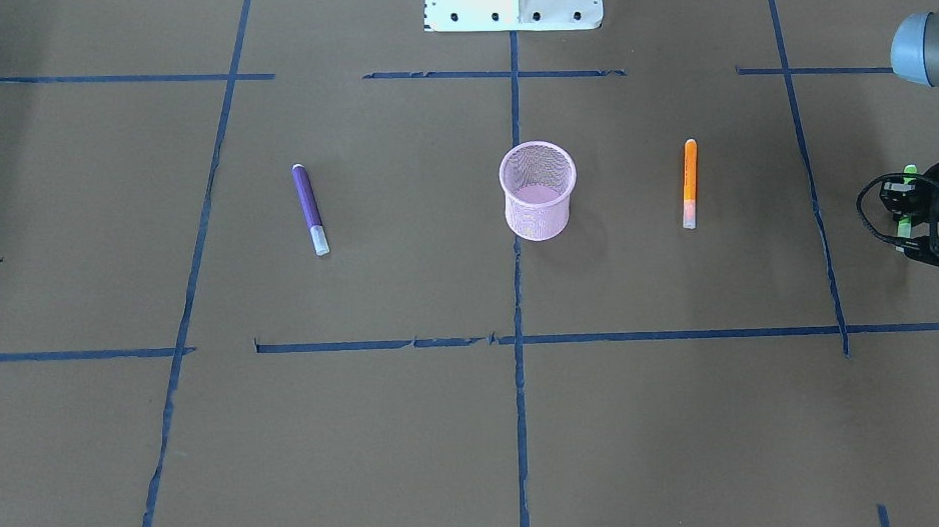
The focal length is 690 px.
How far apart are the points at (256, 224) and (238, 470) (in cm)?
30.4
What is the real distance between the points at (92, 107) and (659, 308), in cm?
81.4
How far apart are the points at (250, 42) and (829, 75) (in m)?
0.85
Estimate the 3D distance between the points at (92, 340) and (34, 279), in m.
0.12
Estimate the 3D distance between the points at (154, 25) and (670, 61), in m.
0.76
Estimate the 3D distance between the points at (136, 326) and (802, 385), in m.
0.80
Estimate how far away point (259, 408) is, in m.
0.79
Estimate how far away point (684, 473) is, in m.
0.78
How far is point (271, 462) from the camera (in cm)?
76.7
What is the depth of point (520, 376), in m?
0.82
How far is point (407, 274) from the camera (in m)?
0.86
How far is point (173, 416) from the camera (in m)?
0.78
